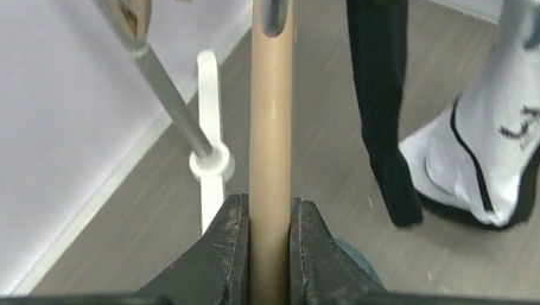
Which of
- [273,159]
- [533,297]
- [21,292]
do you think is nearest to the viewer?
[273,159]

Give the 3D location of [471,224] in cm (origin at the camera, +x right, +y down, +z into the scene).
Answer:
(23.0, 8.3, 58.3)

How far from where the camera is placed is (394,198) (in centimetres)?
32.6

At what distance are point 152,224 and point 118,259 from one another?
0.202 ft

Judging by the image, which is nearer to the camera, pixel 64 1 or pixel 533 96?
pixel 533 96

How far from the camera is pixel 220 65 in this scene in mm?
788

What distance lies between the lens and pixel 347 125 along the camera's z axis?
0.698 meters

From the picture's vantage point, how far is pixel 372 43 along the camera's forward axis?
0.248m

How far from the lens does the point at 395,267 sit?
597mm

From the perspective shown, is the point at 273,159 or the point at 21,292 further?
the point at 21,292

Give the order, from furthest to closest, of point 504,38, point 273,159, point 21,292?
point 21,292 > point 504,38 > point 273,159

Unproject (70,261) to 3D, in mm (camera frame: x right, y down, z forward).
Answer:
(-263, 144, 678)

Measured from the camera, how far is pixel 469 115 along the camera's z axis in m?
0.463

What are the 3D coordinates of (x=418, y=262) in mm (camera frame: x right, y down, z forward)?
(173, 128, 595)

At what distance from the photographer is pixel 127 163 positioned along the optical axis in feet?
2.413

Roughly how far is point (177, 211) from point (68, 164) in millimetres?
154

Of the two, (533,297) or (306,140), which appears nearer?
(533,297)

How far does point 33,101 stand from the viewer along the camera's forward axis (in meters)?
0.584

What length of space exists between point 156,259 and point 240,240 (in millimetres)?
577

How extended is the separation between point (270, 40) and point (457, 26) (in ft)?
2.283

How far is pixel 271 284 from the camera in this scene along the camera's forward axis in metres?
0.116

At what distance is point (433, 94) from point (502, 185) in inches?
9.27

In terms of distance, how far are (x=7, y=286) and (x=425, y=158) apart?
1.832 ft
